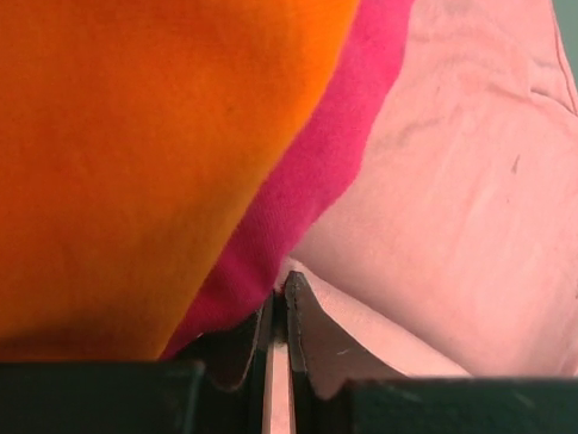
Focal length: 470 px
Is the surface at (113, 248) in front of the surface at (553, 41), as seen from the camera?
Yes.
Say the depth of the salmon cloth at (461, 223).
33.9 centimeters.
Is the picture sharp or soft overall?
Soft
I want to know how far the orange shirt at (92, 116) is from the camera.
6.9 centimeters.
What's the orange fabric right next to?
The orange fabric is next to a magenta fabric.
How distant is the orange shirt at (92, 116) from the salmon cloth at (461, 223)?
31.2 centimeters.
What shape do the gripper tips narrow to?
Tapered points
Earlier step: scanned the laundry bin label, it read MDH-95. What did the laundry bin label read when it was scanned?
MDH-95
